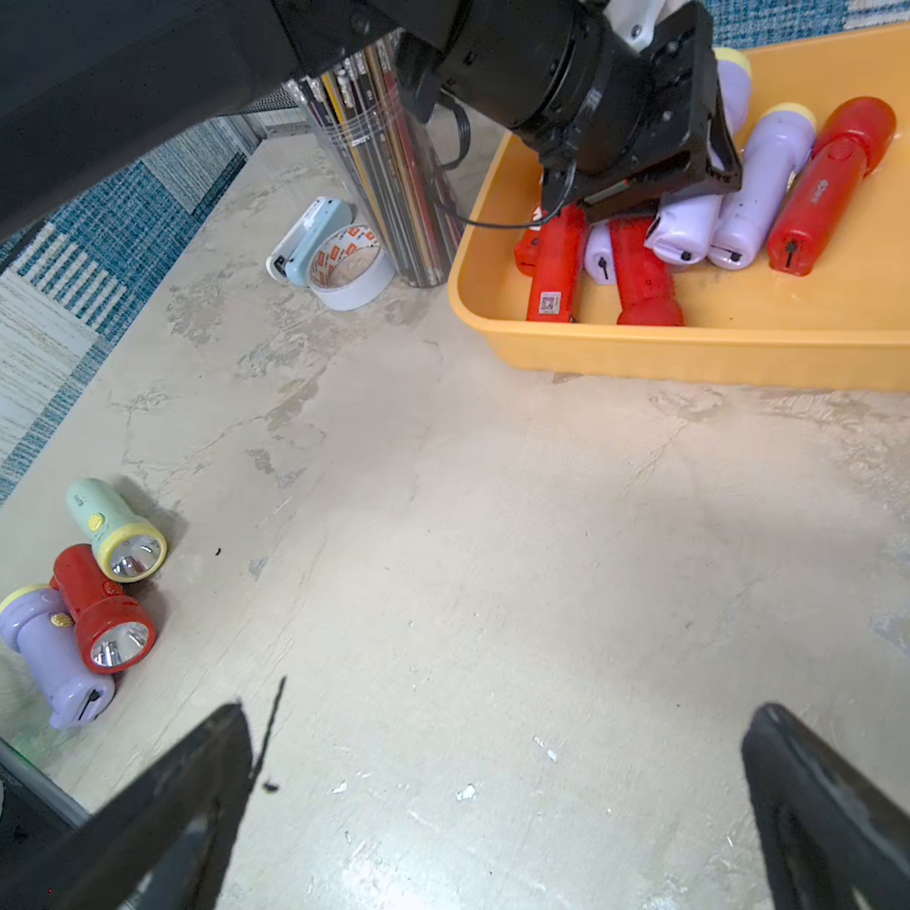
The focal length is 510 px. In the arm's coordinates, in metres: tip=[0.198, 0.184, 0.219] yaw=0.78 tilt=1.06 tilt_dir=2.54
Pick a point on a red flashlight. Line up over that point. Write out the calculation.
Red flashlight: at (111, 623)
Going straight down, the gripper lands at: (632, 778)
Offset right in the image ≈ -0.355 m
Offset up in the image ≈ 0.090 m
Image right, in the arm's axes = (cos(yaw), sin(yaw)) = (cos(0.78), sin(0.78)) = (0.711, 0.703)
Image up, in the arm's axes = (-sin(yaw), cos(yaw)) = (-0.703, 0.711)
Move = offset right × image right + offset up × image up = -0.355 × (0.711, 0.703) + 0.090 × (-0.703, 0.711) = (-0.316, -0.186) m
New position = tip + move = (0.198, 0.184) + (-0.316, -0.186) = (-0.118, -0.002) m
Length of the move = √((-0.316)² + (-0.186)²) = 0.367 m
Already lined up (within 0.02 m)? 0.367 ≥ 0.02, so no
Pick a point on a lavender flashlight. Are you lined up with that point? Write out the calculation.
Lavender flashlight: at (784, 134)
Going straight down, the gripper lands at: (632, 778)
Offset right in the image ≈ 0.164 m
Offset up in the image ≈ 0.372 m
Image right, in the arm's axes = (cos(yaw), sin(yaw)) = (cos(0.78), sin(0.78)) = (0.711, 0.703)
Image up, in the arm's axes = (-sin(yaw), cos(yaw)) = (-0.703, 0.711)
Move = offset right × image right + offset up × image up = 0.164 × (0.711, 0.703) + 0.372 × (-0.703, 0.711) = (-0.145, 0.380) m
New position = tip + move = (0.198, 0.184) + (-0.145, 0.380) = (0.053, 0.564) m
Length of the move = √((-0.145)² + 0.380²) = 0.407 m
Lined up (within 0.02 m)? 0.407 ≥ 0.02, so no
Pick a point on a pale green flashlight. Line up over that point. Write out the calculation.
Pale green flashlight: at (127, 541)
Going straight down, the gripper lands at: (632, 778)
Offset right in the image ≈ -0.376 m
Offset up in the image ≈ 0.152 m
Image right, in the arm's axes = (cos(yaw), sin(yaw)) = (cos(0.78), sin(0.78)) = (0.711, 0.703)
Image up, in the arm's axes = (-sin(yaw), cos(yaw)) = (-0.703, 0.711)
Move = offset right × image right + offset up × image up = -0.376 × (0.711, 0.703) + 0.152 × (-0.703, 0.711) = (-0.374, -0.156) m
New position = tip + move = (0.198, 0.184) + (-0.374, -0.156) = (-0.176, 0.028) m
Length of the move = √((-0.374)² + (-0.156)²) = 0.405 m
Already lined up (within 0.02 m)? 0.405 ≥ 0.02, so no
